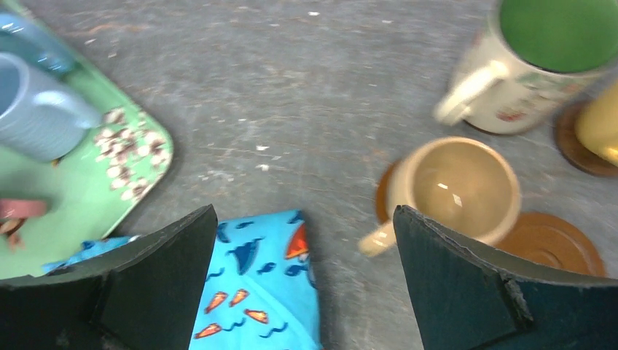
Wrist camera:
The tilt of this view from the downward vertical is 18°.
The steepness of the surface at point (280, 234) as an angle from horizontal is 17°.
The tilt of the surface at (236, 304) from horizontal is 21°.
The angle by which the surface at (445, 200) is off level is 20°.
